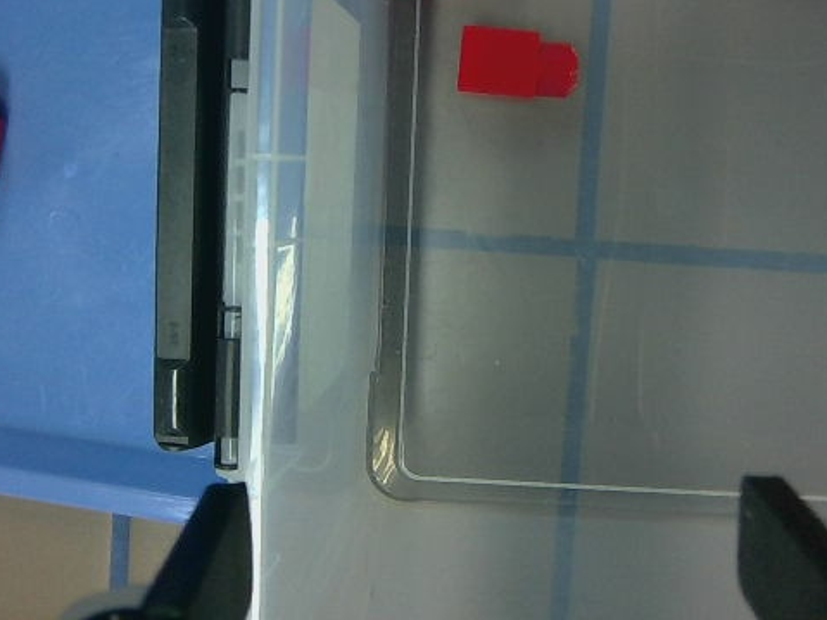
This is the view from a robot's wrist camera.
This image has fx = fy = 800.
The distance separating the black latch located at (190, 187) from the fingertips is 15 centimetres.
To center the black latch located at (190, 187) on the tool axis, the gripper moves 9 centimetres left and 5 centimetres up.
